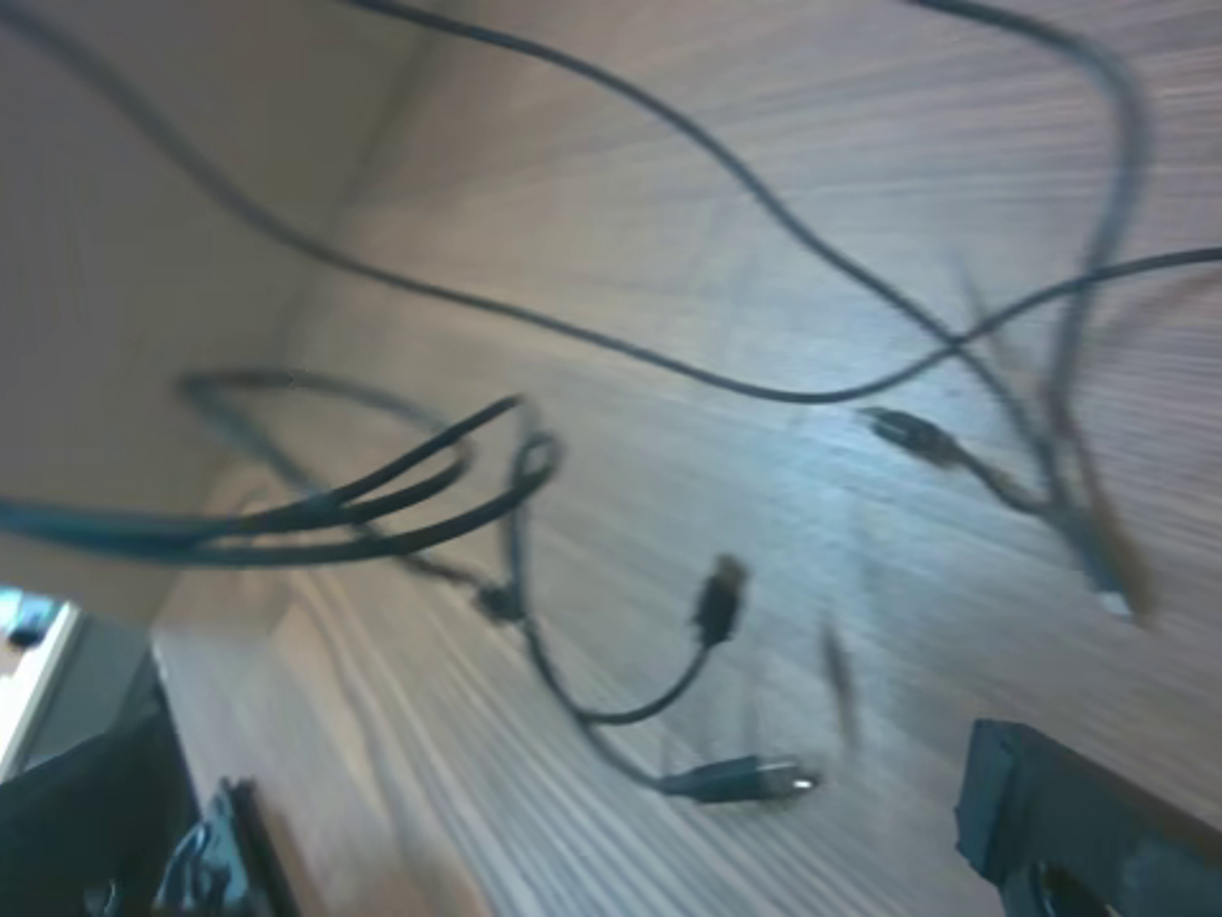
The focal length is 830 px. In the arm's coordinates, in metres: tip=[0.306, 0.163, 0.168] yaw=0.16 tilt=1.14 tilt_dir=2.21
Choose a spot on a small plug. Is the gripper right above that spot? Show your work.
Small plug: pixel (754, 778)
Going straight down, the gripper lands at: (1099, 849)
Offset right in the image ~ -0.104 m
Offset up in the image ~ 0.028 m
Image right, in the arm's axes = (cos(yaw), sin(yaw)) = (cos(0.16), sin(0.16)) = (0.987, 0.159)
Image up, in the arm's axes = (-sin(yaw), cos(yaw)) = (-0.159, 0.987)
Move = offset right * image right + offset up * image up = -0.104 * (0.987, 0.159) + 0.028 * (-0.159, 0.987) = (-0.107, 0.011) m
New position = tip + move = (0.306, 0.163) + (-0.107, 0.011) = (0.199, 0.174) m
Length of the move = sqrt((-0.107)**2 + 0.011**2) = 0.108 m
Lined up (within 0.02 m)? 0.108 >= 0.02, so no
